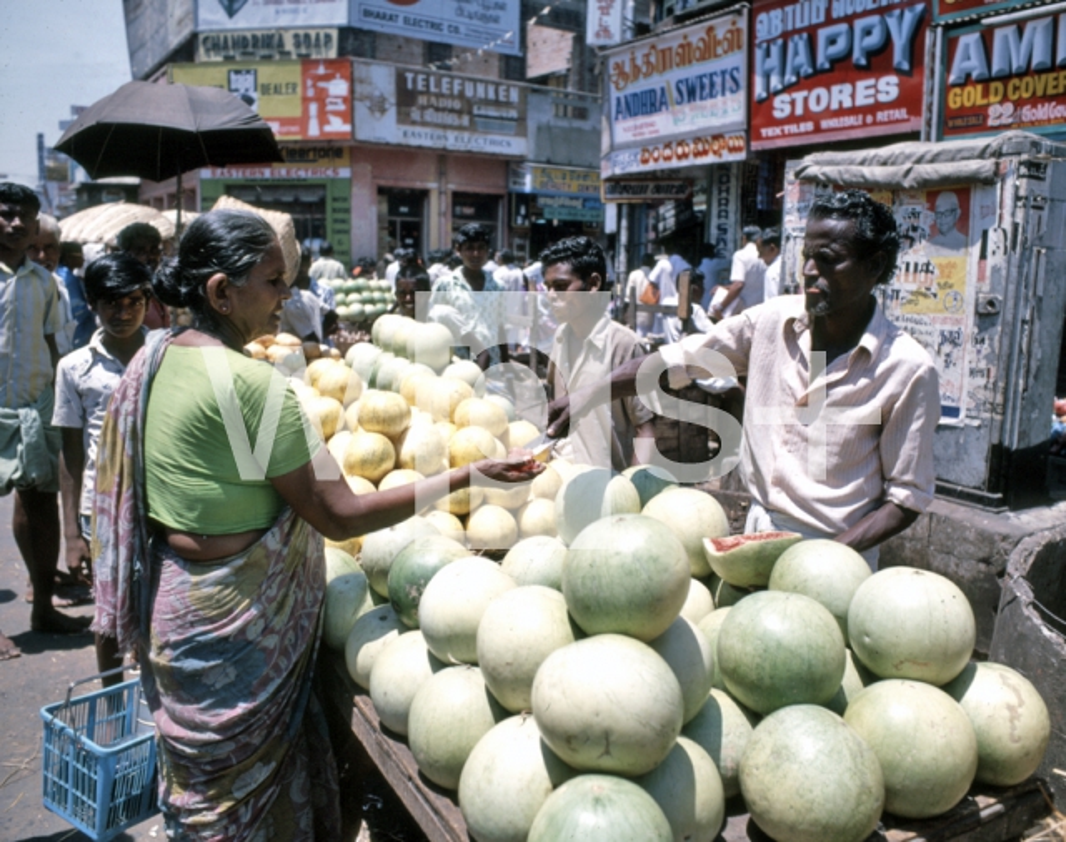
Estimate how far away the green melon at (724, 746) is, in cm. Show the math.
Opposite edges: (712, 689), (729, 797)
True size ~ 24.4 cm
Apparent size = sqrt((729 - 712)**2 + (797 - 689)**2) = 109 px
Focal length ~ 810 px
Distance from the camera = focal length * true size / apparent size = 810 * 24.4 / 109 = 181.3 cm
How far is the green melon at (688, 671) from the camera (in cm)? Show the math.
Opposite edges: (680, 614), (684, 723)
True size ~ 24.4 cm
Apparent size = sqrt((684 - 680)**2 + (723 - 614)**2) = 109 px
Distance from the camera = focal length * true size / apparent size = 810 * 24.4 / 109 = 181.3 cm
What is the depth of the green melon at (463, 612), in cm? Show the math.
Opposite edges: (486, 558), (435, 656)
True size ~ 28.8 cm
Apparent size = sqrt((486 - 435)**2 + (656 - 558)**2) = 110 px
Distance from the camera = focal length * true size / apparent size = 810 * 28.8 / 110 = 212.1 cm
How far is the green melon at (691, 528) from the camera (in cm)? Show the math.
Opposite edges: (650, 499), (710, 573)
True size ~ 27.8 cm
Apparent size = sqrt((710 - 650)**2 + (573 - 499)**2) = 95 px
Distance from the camera = focal length * true size / apparent size = 810 * 27.8 / 95 = 237.0 cm
